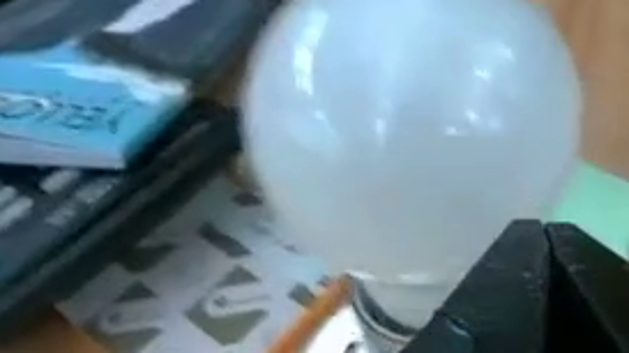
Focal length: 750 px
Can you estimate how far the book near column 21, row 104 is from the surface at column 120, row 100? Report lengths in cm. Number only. 4.0
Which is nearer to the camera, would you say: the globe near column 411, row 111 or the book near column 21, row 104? globe
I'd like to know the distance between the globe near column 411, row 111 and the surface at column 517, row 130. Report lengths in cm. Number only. 1.9
